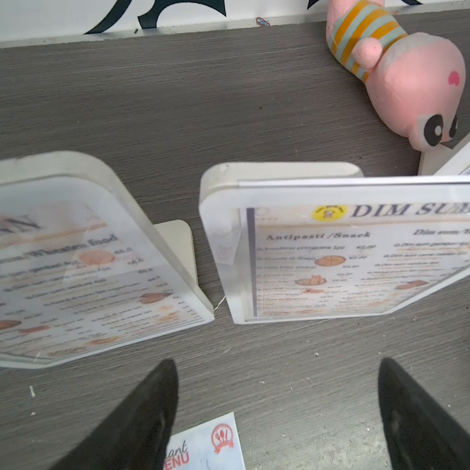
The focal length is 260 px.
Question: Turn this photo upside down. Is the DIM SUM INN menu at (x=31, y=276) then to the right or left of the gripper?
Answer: Right

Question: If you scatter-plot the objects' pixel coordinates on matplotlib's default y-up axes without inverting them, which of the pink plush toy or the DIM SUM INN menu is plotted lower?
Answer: The pink plush toy

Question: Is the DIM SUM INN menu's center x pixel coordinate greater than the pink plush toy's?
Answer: No

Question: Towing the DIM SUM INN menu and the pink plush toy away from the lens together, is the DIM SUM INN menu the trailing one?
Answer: Yes

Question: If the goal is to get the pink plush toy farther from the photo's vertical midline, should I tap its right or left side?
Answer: Left

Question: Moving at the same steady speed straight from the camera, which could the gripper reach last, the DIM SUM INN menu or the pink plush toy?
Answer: The pink plush toy

